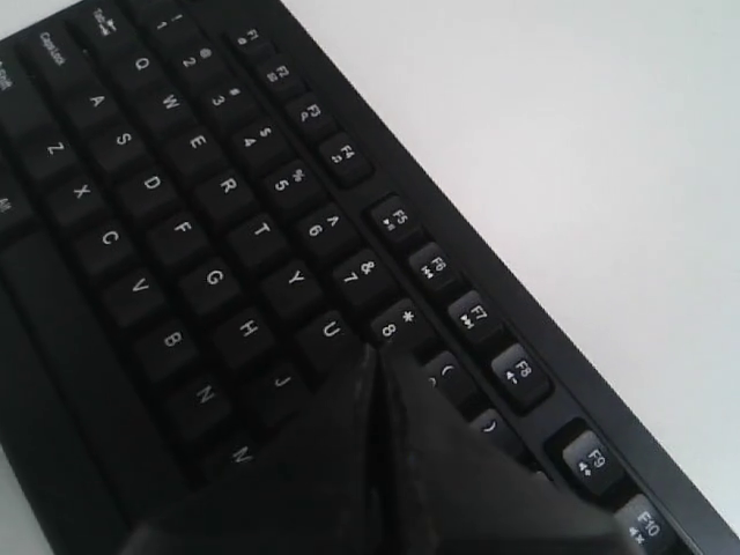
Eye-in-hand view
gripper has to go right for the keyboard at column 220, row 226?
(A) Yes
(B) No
(B)
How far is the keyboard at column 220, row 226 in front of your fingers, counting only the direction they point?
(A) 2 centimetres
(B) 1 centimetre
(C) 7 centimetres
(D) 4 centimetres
(C)
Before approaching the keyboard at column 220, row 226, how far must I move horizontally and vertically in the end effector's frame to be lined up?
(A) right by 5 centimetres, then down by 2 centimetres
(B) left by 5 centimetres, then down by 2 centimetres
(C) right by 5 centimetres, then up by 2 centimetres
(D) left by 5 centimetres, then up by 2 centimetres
(D)
